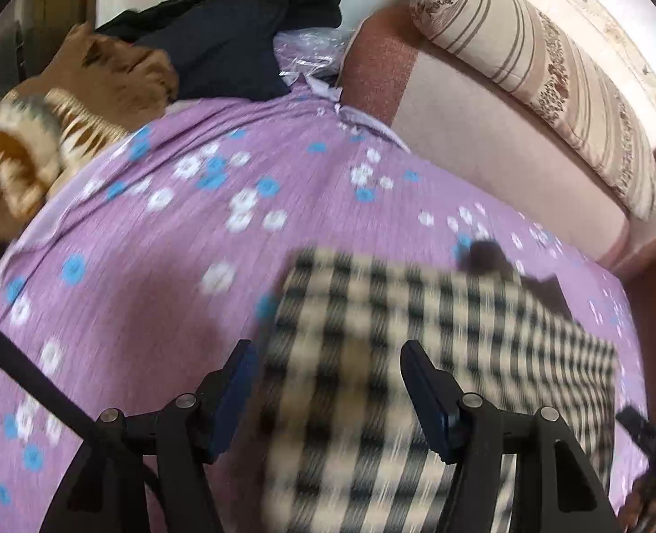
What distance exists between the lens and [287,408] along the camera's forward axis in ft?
0.410

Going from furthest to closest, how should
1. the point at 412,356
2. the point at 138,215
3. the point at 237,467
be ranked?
the point at 138,215 → the point at 237,467 → the point at 412,356

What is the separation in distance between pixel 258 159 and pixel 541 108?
0.450 meters

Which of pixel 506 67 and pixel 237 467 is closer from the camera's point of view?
pixel 237 467

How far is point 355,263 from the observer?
20.7 cm

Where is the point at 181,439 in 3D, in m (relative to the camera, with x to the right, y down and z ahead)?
(-0.039, 0.045, 0.056)

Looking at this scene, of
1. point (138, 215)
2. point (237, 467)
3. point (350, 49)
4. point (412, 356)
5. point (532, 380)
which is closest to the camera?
point (412, 356)

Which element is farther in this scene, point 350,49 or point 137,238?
point 350,49

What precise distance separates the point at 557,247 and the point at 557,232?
7.2cm

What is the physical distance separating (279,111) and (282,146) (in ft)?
0.218

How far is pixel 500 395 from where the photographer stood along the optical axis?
6.12 inches

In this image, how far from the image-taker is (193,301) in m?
0.186

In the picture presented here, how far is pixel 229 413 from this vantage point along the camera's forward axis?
76 mm

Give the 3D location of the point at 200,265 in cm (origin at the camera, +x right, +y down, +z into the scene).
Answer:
(-9.9, -0.1, 20.2)

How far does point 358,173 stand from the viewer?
328 millimetres

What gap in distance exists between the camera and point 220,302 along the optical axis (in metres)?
0.193

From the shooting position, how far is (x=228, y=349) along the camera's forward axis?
0.177 m

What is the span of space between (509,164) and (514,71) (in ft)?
0.561

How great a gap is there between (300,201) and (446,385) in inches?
8.91

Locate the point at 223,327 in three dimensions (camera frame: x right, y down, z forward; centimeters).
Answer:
(-7.3, 4.2, 18.4)

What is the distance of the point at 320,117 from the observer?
1.240 ft

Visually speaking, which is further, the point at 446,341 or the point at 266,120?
the point at 266,120

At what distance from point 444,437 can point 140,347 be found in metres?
0.186
